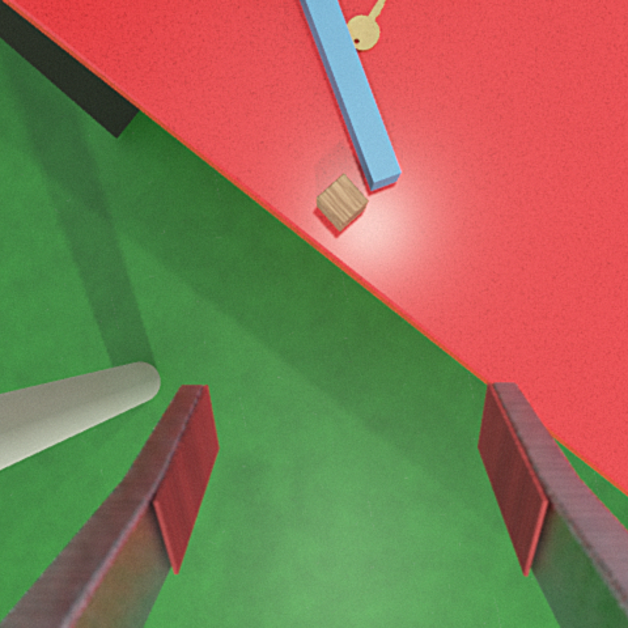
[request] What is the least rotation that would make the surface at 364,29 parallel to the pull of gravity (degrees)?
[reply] approximately 90°
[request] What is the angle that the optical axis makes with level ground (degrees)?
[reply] approximately 89°
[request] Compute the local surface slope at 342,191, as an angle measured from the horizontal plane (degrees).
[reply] approximately 0°
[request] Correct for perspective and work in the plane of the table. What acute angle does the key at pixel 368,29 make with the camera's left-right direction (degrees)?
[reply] approximately 66°
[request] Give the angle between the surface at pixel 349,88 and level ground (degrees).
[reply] approximately 0°
